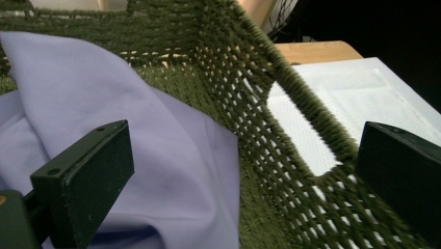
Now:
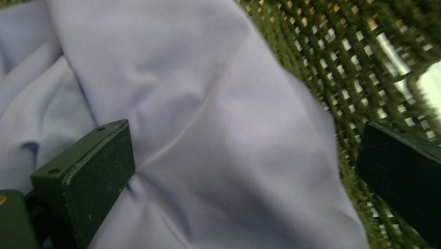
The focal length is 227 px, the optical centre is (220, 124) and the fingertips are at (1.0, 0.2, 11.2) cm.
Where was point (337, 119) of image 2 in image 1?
[240, 137]
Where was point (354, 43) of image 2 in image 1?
[235, 85]
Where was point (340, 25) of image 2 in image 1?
[228, 74]
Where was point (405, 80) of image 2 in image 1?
[260, 105]
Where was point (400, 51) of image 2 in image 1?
[254, 87]
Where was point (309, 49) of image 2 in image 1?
[218, 92]
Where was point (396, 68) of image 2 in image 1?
[255, 98]
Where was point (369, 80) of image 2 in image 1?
[247, 108]
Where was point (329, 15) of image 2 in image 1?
[221, 68]
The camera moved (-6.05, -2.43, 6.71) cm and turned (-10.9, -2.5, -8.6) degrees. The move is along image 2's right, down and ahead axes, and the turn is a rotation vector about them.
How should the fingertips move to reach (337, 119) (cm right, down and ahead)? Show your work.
Same point in image 1: (240, 137)
Lens distortion: small
Without the rotation = (240, 137) rotated by (10.9, 2.5, 8.6) degrees = (251, 97)
Shift in x = 251 − 337 = -86 px
Pixels from centre = 251 − 220 = 31 px
Depth = (focal length × move right − pixels from centre × move ahead) ÷ shift = (227 × (-6.05) − 31 × 6.71) ÷ (-86) = (-1373.35 − 208.01) ÷ (-86) = -1581.36 ÷ (-86) = 18.4 cm
Right of the camera = (x − centre x) × depth ÷ focal length = (337 − 220) × 18.4 ÷ 227 = 9.5 cm
Down from the camera = (y − centre y) × depth ÷ focal length = (119 − 124) × 18.4 ÷ 227 = -0.4 cm
Offset = (right, down, depth) − fingertips = (9.5, -0.4, 18.4) − (1.0, 0.2, 11.2) = (8.5, -0.6, 7.2) cm
Between the fingers? no
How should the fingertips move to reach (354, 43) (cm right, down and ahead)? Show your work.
Same point in image 1: (235, 85)
Lens distortion: small
Without the rotation = (235, 85) rotated by (10.9, 2.5, 8.6) degrees = (255, 42)
Shift in x = 255 − 354 = -99 px
Pixels from centre = 255 − 220 = 35 px
Depth = (focal length × move right − pixels from centre × move ahead) ÷ shift = (227 × (-6.05) − 35 × 6.71) ÷ (-99) = (-1373.35 − 234.85) ÷ (-99) = -1608.2 ÷ (-99) = 16.2 cm
Right of the camera ≈ 9.7 cm
Down from the camera ≈ -5.9 cm
Offset = (right, down, depth) − fingertips = (9.7, -5.9, 16.2) − (1.0, 0.2, 11.2) = (8.7, -6.1, 5.0) cm
Between the fingers? no
